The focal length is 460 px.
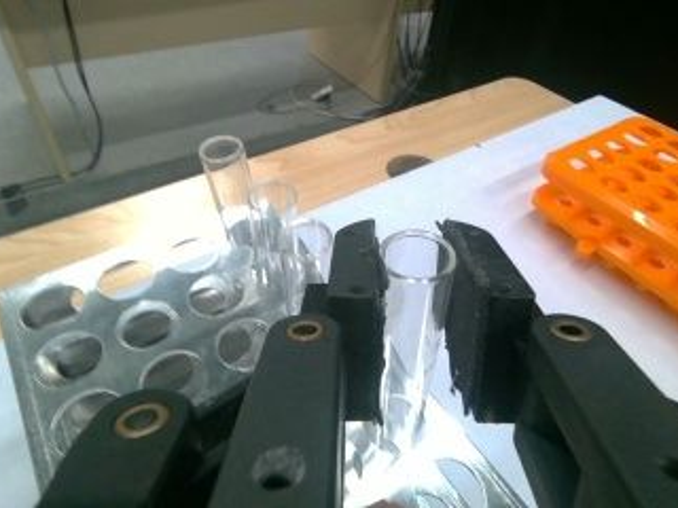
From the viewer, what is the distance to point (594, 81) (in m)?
1.07

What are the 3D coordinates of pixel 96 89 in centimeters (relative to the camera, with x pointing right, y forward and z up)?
(-95.3, 183.7, 64.7)

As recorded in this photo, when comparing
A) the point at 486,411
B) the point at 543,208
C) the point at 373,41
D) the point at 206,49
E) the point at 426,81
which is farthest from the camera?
the point at 206,49

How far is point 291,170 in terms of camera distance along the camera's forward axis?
374 mm

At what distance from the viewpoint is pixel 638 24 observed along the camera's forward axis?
94.8 cm

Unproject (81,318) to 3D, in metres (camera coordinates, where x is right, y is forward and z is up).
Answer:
(-0.082, 0.150, -0.021)

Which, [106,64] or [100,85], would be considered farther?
[106,64]

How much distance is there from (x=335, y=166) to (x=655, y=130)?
0.24m

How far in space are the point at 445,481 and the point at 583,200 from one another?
0.21 m

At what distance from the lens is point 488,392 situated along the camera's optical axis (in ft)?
0.27

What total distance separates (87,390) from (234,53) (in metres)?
2.28

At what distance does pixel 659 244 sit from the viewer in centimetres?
24.2

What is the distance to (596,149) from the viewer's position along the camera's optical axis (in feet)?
0.98

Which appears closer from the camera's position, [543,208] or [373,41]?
[543,208]

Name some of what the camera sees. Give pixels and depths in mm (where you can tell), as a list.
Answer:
- metal rack (73,350): 143 mm
- upright glass tube (416,307)

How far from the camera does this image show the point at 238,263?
0.17 meters

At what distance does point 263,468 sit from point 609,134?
0.35 meters

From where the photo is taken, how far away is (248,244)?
0.574ft
